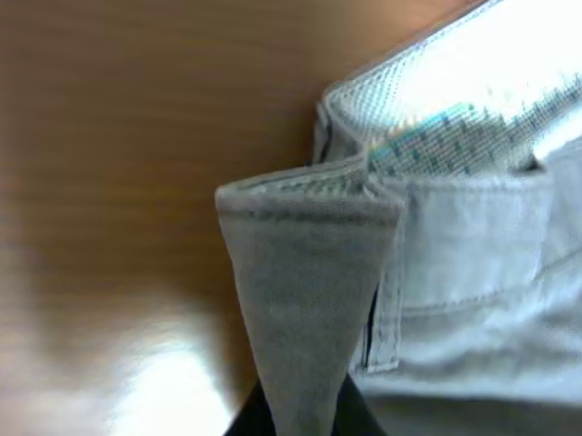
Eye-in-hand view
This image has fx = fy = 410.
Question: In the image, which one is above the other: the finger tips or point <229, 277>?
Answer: point <229, 277>

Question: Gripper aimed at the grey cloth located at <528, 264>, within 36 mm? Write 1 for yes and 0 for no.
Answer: 0

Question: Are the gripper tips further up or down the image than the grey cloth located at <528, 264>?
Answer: down

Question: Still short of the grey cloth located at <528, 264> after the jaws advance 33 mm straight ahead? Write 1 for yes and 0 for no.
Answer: 1

